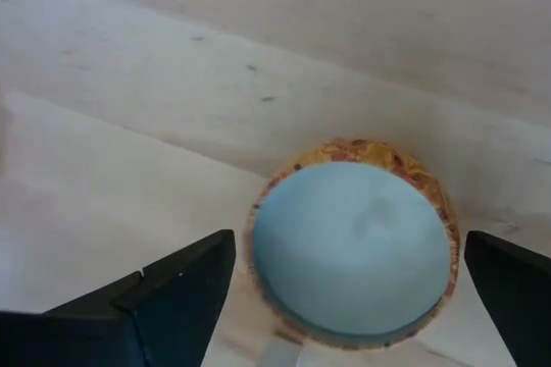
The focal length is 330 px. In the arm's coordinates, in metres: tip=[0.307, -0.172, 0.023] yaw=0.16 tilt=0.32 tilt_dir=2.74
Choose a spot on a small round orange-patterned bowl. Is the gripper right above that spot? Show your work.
Small round orange-patterned bowl: pixel (330, 261)
Going straight down, the gripper lands at: (352, 244)
Offset right in the image ≈ -0.007 m
Offset up in the image ≈ -0.006 m
Image right, in the arm's axes = (cos(yaw), sin(yaw)) = (cos(0.16), sin(0.16)) = (0.987, 0.159)
Image up, in the arm's axes = (-sin(yaw), cos(yaw)) = (-0.159, 0.987)
Move = offset right × image right + offset up × image up = -0.007 × (0.987, 0.159) + (-0.006) × (-0.159, 0.987) = (-0.006, -0.007) m
Target = tip + move = (0.307, -0.172) + (-0.006, -0.007) = (0.301, -0.179) m
Length of the move = √((-0.006)² + (-0.007)²) = 0.009 m
Lined up (within 0.02 m)? 0.009 < 0.02, so yes
